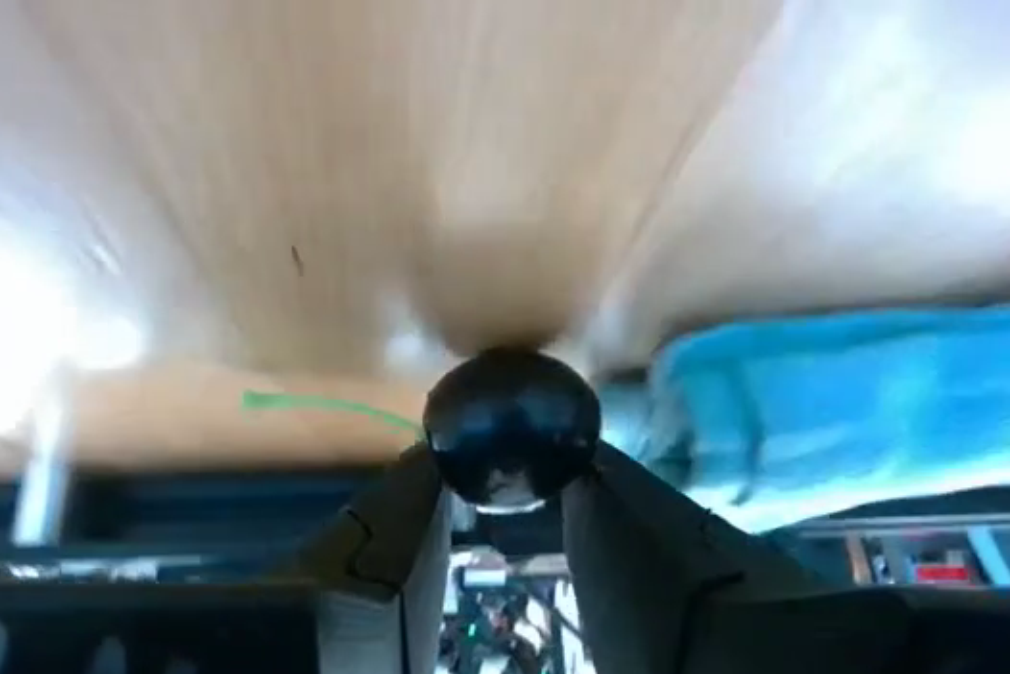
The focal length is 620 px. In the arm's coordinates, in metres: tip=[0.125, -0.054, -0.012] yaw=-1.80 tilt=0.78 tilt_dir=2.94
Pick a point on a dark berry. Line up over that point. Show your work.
Dark berry: pixel (513, 421)
Spot straight below the gripper: (502, 377)
Error right in the image ~ -0.001 m
Error up in the image ~ 0.021 m (measured parallel to the ground, though from here the point appears below the landing spot)
Image right, in the arm's axes = (cos(yaw), sin(yaw)) = (cos(-1.80), sin(-1.80)) = (-0.227, -0.974)
Image up, in the arm's axes = (-sin(yaw), cos(yaw)) = (0.974, -0.227)
Move = error right * image right + error up * image up = -0.001 * (-0.227, -0.974) + 0.021 * (0.974, -0.227) = (0.021, -0.004) m
Target = tip + move = (0.125, -0.054) + (0.021, -0.004) = (0.146, -0.058) m
Distance to move = sqrt(0.021**2 + (-0.004)**2) = 0.021 m
Lined up already (within 0.02 m)? 0.021 >= 0.02, so no
